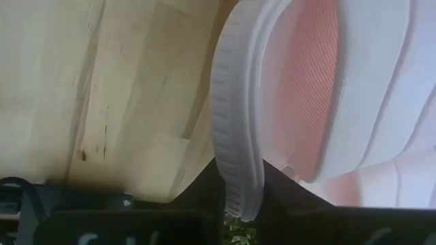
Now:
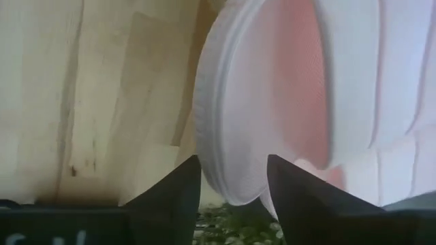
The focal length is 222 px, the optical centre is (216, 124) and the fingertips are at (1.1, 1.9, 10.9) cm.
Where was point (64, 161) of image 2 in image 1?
[75, 145]
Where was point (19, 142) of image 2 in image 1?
[33, 123]
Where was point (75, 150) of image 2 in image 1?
[87, 135]
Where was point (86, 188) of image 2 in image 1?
[95, 174]
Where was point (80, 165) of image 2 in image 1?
[91, 150]
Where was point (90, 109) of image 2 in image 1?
[105, 96]
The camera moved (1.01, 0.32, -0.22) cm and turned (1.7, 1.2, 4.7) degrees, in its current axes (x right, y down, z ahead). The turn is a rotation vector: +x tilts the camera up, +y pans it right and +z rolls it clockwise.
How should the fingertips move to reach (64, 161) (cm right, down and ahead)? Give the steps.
Match in image 1: (75, 145)
Lens distortion: small
Corrected for the turn = (75, 145) rotated by (-1.7, -1.2, -4.7) degrees = (70, 164)
Parallax in x = 70 - 64 = 6 px, too small to triangulate
Depth by eye ~ 26.9 cm
Right of the camera ~ -18.7 cm
Down from the camera ~ 4.6 cm
From the fingertips = (right, down, depth) - fingertips = (-18.7, 4.6, 26.9) - (1.1, 1.9, 10.9) = (-19.8, 2.7, 16.0) cm
Would closing now pinch that exact spot? no
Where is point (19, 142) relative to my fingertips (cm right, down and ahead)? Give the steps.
Match in image 1: (33, 123)
Lens distortion: small
Corrected for the turn = (33, 123) rotated by (-1.7, -1.2, -4.7) degrees = (26, 145)
Parallax in x = 26 - 19 = 7 px, too small to triangulate
Depth by eye ~ 24.5 cm
Right of the camera ~ -22.1 cm
Down from the camera ~ 2.1 cm
From the fingertips = (right, down, depth) - fingertips = (-22.1, 2.1, 24.5) - (1.1, 1.9, 10.9) = (-23.2, 0.2, 13.6) cm
Would closing now pinch that exact spot? no
